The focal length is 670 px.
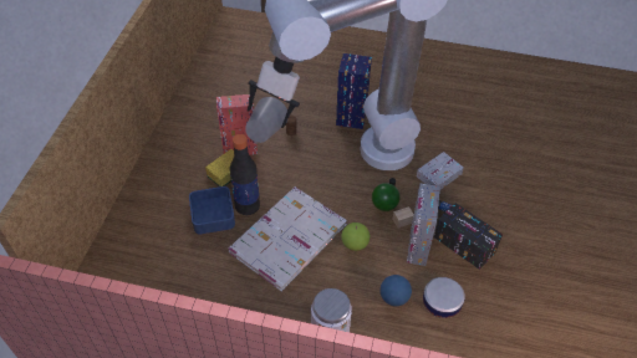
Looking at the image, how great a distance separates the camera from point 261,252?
1.50 m

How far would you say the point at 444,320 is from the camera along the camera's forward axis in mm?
1418

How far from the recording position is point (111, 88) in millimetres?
1490

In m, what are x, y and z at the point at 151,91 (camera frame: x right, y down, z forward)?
(-0.422, -0.221, 1.702)

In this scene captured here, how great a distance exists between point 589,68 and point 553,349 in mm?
916

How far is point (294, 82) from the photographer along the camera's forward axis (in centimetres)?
141.5

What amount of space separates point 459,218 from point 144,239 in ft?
2.35

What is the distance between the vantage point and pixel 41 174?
1277 mm

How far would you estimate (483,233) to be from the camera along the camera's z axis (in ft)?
4.84

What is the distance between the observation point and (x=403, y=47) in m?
1.42

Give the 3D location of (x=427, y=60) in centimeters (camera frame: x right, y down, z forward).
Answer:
(31.4, -34.2, 195.1)

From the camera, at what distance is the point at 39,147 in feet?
8.89

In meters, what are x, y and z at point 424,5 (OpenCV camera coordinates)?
(0.208, -0.338, 1.322)

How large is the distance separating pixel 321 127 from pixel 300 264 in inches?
17.27

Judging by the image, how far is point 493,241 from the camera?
146.0 cm

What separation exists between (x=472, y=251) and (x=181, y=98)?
2.898ft

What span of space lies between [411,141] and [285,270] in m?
0.45
